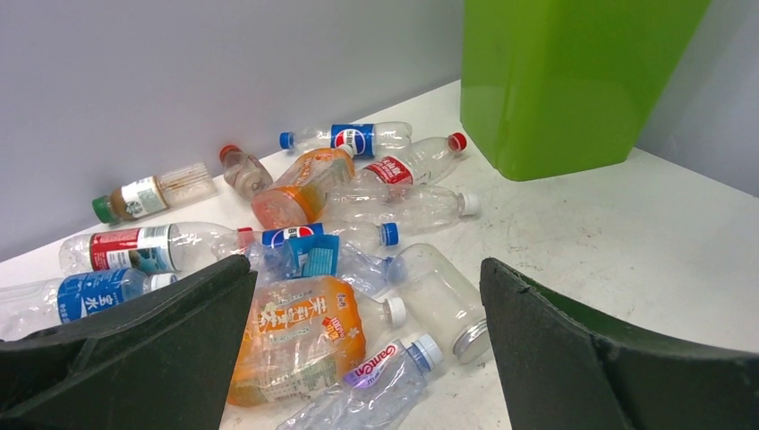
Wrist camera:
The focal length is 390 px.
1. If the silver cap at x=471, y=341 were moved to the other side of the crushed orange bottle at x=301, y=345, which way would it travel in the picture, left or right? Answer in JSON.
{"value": "left"}
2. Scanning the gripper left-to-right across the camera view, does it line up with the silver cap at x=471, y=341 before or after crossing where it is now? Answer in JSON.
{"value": "after"}
